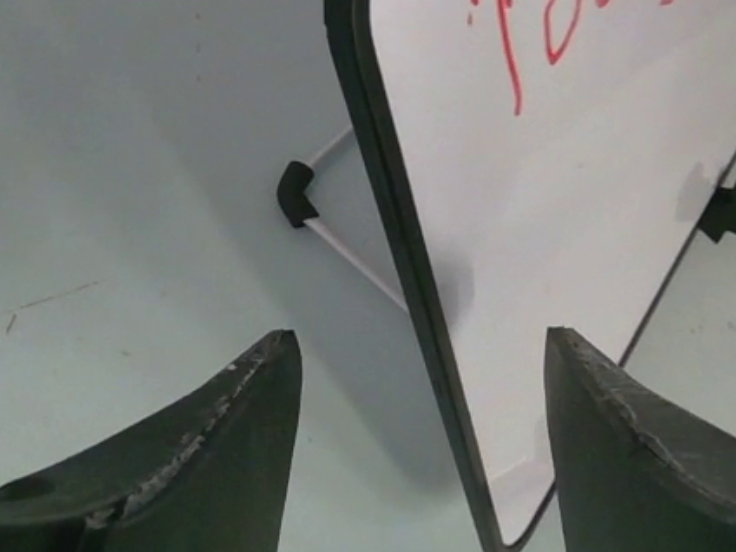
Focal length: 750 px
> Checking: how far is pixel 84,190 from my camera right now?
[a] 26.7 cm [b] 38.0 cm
a
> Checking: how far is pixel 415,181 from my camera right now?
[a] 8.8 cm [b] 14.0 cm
b
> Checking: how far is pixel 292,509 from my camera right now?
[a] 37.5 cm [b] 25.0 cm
b
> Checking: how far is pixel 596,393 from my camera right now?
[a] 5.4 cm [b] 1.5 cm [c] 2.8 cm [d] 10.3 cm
d
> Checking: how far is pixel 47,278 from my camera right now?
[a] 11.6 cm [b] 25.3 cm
b
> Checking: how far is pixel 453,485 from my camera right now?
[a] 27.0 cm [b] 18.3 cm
a
